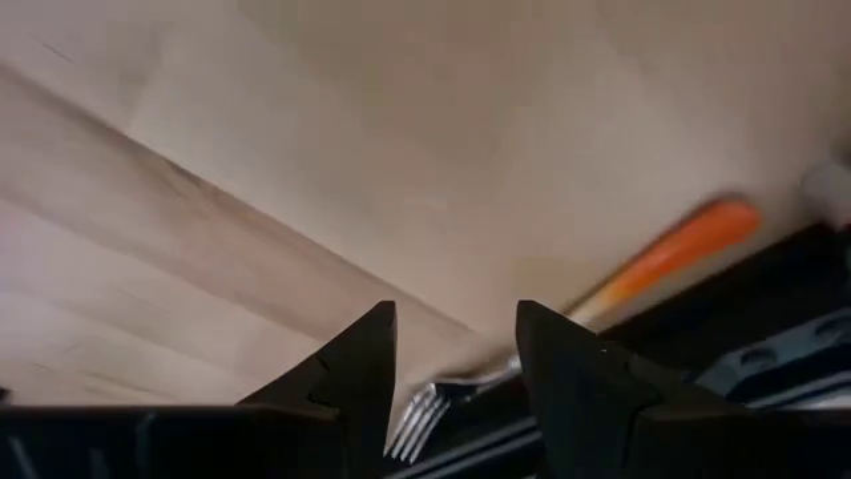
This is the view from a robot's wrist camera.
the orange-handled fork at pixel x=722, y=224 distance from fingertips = 7.8 centimeters.
